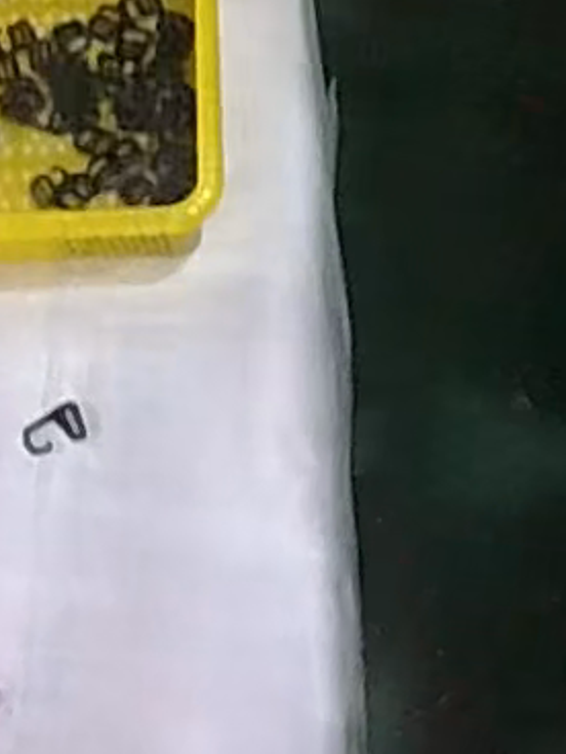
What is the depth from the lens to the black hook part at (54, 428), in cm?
81.7
